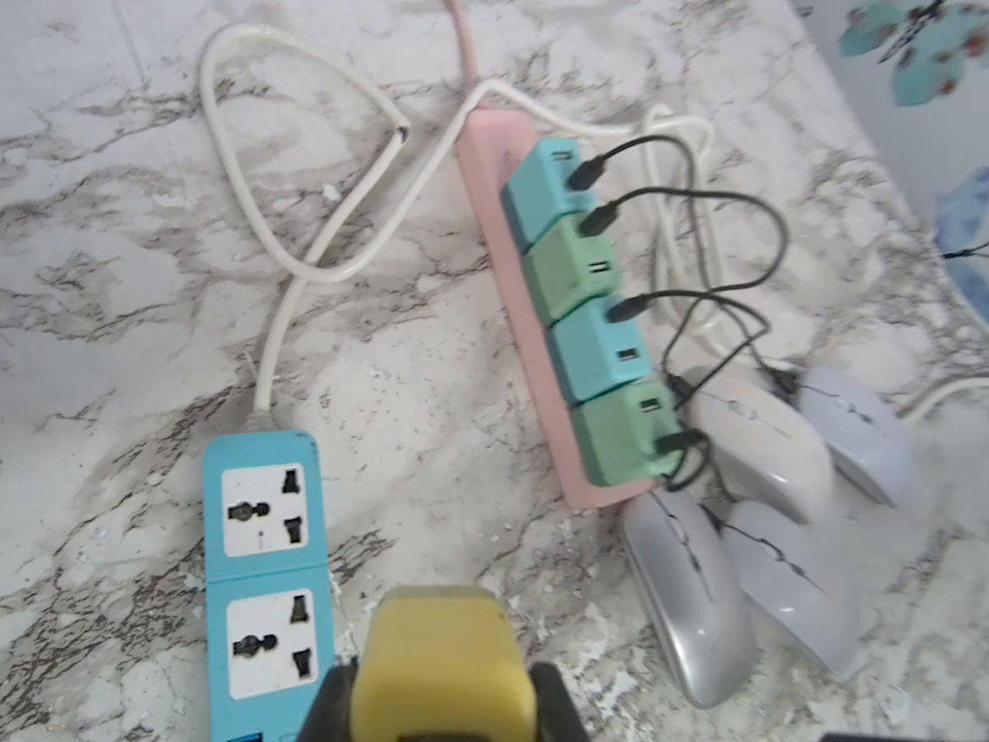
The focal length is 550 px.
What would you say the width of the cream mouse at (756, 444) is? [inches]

2.5 in

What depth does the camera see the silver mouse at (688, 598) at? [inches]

11.7 in

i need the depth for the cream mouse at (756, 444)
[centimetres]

33.7 cm

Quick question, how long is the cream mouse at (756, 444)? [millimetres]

103 mm

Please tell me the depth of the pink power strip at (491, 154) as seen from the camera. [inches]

13.0 in

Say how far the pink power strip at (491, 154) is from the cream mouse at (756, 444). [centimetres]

23.0 cm

